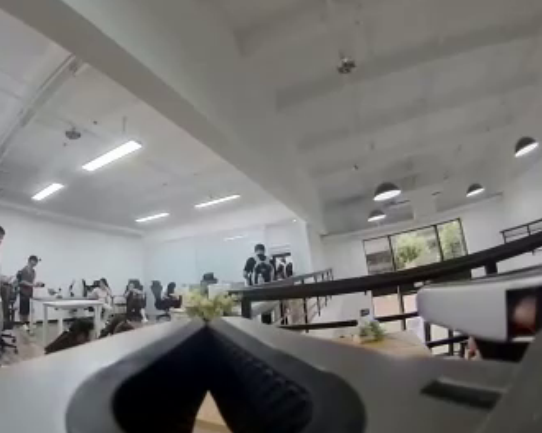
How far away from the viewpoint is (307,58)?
2888mm

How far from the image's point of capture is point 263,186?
3.011 metres

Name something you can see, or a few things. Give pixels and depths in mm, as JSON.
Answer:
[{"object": "flowers", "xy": [204, 305], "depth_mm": 886}]

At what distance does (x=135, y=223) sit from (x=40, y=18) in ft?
20.678

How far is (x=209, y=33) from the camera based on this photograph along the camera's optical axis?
1757 millimetres

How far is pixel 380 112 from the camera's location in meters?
4.283

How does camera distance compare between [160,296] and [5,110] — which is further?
[160,296]

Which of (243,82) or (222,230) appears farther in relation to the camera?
(222,230)

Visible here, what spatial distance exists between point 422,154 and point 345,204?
2.338 m

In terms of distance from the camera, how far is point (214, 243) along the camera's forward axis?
5.804 metres

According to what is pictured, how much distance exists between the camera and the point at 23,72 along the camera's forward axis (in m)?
1.544

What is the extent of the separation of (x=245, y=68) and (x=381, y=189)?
3135mm

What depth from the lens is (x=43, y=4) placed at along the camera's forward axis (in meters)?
0.474

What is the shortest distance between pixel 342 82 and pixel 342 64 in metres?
1.443

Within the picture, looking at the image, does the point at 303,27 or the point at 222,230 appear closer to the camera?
the point at 303,27

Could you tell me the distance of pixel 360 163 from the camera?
617.7cm

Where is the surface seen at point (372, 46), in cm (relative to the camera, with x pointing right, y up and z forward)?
(141.4, 210.7, 284.3)

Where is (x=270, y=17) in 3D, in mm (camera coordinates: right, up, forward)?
(112, 2034, 2162)
